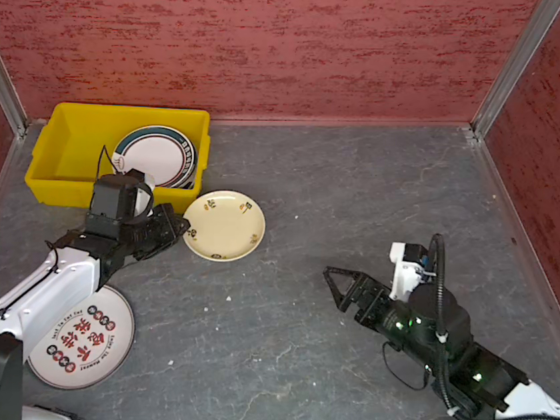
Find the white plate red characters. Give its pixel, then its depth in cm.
(93, 348), 86.8 cm
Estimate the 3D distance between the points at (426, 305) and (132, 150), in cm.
71.3
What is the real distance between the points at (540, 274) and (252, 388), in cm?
68.0
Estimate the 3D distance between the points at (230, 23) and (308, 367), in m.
0.709
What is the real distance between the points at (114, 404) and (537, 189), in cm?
98.6
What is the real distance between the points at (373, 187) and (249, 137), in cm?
32.8
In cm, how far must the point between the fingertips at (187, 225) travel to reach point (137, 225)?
14.6
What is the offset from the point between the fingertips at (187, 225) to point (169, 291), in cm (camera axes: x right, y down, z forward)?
-4.1, 13.8, 6.0
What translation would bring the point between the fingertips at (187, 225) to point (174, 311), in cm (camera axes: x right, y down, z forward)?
-2.7, 16.8, 3.2
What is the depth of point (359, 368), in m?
0.859
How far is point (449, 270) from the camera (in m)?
0.990
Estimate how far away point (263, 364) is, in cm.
86.0
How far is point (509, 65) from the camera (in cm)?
112.4
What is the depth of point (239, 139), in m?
1.225
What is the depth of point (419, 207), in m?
1.088
